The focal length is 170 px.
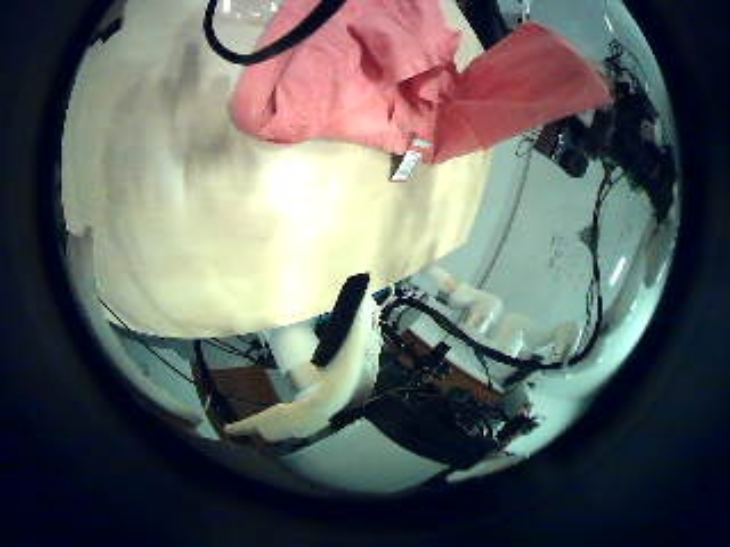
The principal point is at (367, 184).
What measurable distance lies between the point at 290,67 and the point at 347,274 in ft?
1.018

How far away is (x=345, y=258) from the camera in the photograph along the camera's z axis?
272 mm

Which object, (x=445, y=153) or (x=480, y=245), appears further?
(x=480, y=245)

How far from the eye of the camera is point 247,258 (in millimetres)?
170

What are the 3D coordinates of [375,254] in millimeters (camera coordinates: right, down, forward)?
(15, 134, 318)

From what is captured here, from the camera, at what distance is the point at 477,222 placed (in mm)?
1089

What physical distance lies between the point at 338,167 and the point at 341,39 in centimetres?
14.3

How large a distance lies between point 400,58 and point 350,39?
5.0 centimetres

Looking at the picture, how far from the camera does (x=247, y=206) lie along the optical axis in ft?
0.521

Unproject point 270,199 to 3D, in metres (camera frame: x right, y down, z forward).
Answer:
(-0.106, 0.016, 0.173)

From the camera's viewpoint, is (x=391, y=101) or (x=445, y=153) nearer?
(x=391, y=101)

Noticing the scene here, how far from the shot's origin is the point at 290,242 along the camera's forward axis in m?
0.202

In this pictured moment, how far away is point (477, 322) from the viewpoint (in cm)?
32.6

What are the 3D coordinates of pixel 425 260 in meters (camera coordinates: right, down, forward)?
(0.179, 0.237, 0.493)

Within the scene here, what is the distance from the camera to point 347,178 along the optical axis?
0.232 metres

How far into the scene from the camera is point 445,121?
0.813 ft

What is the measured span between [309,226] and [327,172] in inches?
2.95

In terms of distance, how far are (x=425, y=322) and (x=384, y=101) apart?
182.9 centimetres

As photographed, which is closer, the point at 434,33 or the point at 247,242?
the point at 247,242

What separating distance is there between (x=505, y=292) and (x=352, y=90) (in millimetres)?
1524

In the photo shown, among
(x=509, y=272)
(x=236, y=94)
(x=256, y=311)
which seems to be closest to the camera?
(x=236, y=94)

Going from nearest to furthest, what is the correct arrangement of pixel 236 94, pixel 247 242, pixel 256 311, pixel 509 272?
1. pixel 236 94
2. pixel 247 242
3. pixel 256 311
4. pixel 509 272

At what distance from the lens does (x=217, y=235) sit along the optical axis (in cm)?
14.3
